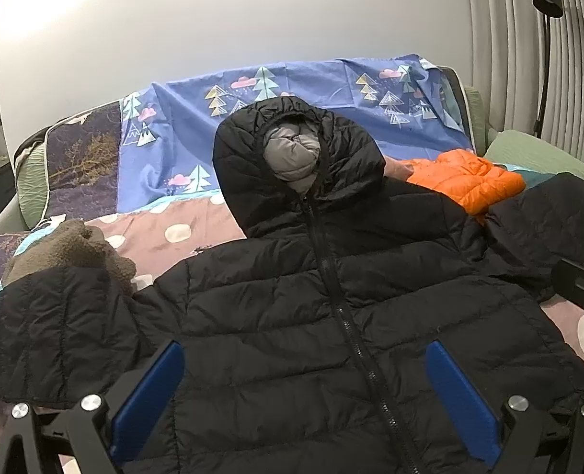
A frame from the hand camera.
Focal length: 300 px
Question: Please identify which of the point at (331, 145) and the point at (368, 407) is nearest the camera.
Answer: point at (368, 407)

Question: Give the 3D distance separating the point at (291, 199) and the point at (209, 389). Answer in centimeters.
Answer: 25.3

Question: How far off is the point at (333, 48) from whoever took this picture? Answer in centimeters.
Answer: 112.3

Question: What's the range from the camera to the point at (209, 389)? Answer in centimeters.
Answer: 23.9

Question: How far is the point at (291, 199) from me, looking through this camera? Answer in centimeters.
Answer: 38.8

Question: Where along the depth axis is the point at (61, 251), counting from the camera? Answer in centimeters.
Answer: 29.2

